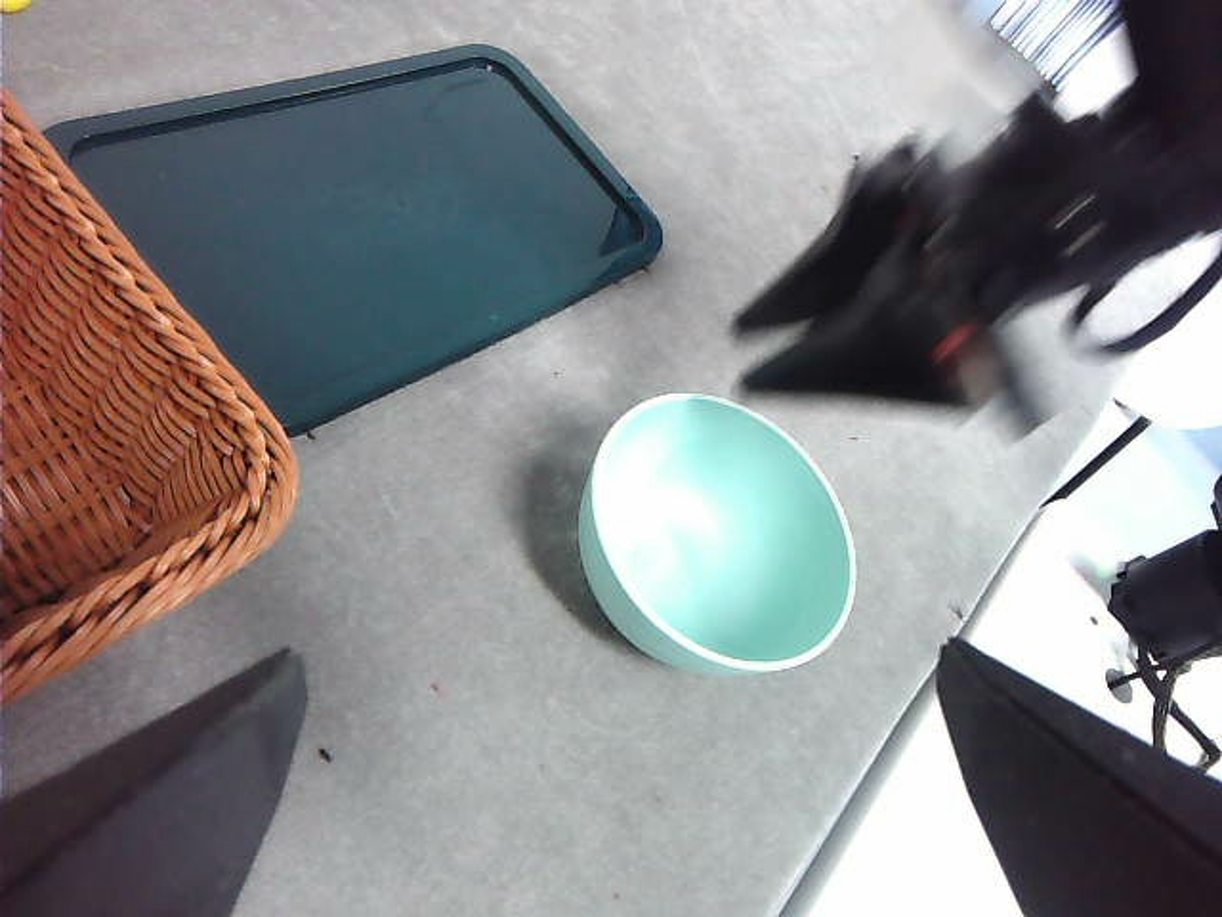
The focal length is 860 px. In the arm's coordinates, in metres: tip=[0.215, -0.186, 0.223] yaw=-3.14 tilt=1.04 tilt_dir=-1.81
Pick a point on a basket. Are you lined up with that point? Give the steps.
Basket: at (149, 469)
Going straight down, the gripper lands at: (386, 911)
Gap right in the picture ≈ -0.102 m
Gap up in the picture ≈ 0.119 m
Picture right, in the arm's axes = (cos(yaw), sin(yaw)) = (cos(-3.14), sin(-3.14)) = (-1.000, -0.002)
Picture up, in the arm's axes = (-sin(yaw), cos(yaw)) = (0.002, -1.000)
Move = gap right × picture right + gap up × picture up = -0.102 × (-1.000, -0.002) + 0.119 × (0.002, -1.000) = (0.102, -0.119) m
Target = tip + move = (0.215, -0.186) + (0.102, -0.119) = (0.317, -0.305) m
Length of the move = √(0.102² + (-0.119)²) = 0.157 m
Lined up (within 0.02 m)? 0.157 ≥ 0.02, so no
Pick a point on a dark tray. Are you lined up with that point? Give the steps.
Dark tray: at (363, 224)
Going straight down, the gripper lands at: (386, 911)
Gap right in the picture ≈ -0.059 m
Gap up in the picture ≈ 0.278 m
Picture right, in the arm's axes = (cos(yaw), sin(yaw)) = (cos(-3.14), sin(-3.14)) = (-1.000, -0.002)
Picture up, in the arm's axes = (-sin(yaw), cos(yaw)) = (0.002, -1.000)
Move = gap right × picture right + gap up × picture up = -0.059 × (-1.000, -0.002) + 0.278 × (0.002, -1.000) = (0.060, -0.278) m
Target = tip + move = (0.215, -0.186) + (0.060, -0.278) = (0.275, -0.464) m
Length of the move = √(0.060² + (-0.278)²) = 0.284 m
Lined up (within 0.02 m)? 0.284 ≥ 0.02, so no
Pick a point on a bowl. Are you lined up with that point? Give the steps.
Bowl: at (715, 539)
Going straight down, the gripper lands at: (386, 911)
Gap right in the picture ≈ 0.126 m
Gap up in the picture ≈ 0.163 m
Picture right, in the arm's axes = (cos(yaw), sin(yaw)) = (cos(-3.14), sin(-3.14)) = (-1.000, -0.002)
Picture up, in the arm's axes = (-sin(yaw), cos(yaw)) = (0.002, -1.000)
Move = gap right × picture right + gap up × picture up = 0.126 × (-1.000, -0.002) + 0.163 × (0.002, -1.000) = (-0.126, -0.163) m
Target = tip + move = (0.215, -0.186) + (-0.126, -0.163) = (0.089, -0.349) m
Length of the move = √((-0.126)² + (-0.163)²) = 0.206 m
Lined up (within 0.02 m)? 0.206 ≥ 0.02, so no
